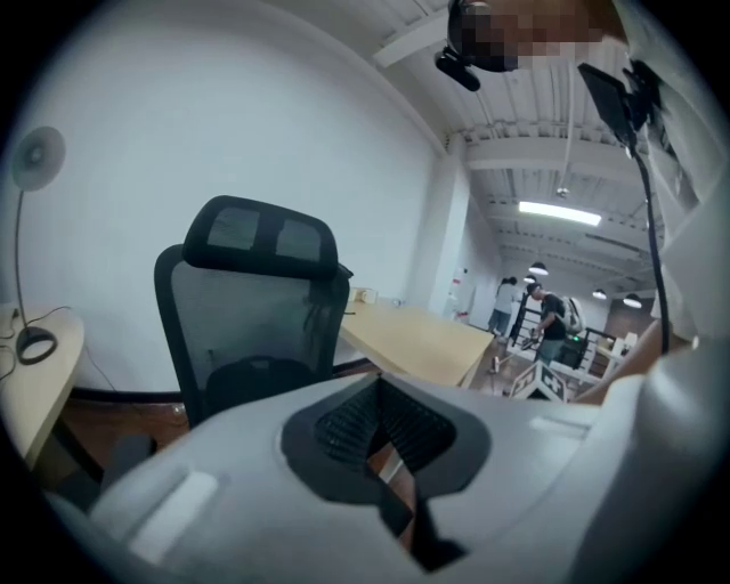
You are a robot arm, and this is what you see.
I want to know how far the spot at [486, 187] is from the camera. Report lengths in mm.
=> 2351 millimeters
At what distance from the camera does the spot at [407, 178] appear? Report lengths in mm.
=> 1340 millimeters
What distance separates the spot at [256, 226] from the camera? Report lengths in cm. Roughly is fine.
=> 30 centimeters
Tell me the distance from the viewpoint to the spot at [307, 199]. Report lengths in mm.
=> 859 millimeters
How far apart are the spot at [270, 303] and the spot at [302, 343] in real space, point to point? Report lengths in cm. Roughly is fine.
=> 14 centimeters
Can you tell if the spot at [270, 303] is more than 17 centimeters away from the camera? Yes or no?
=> yes
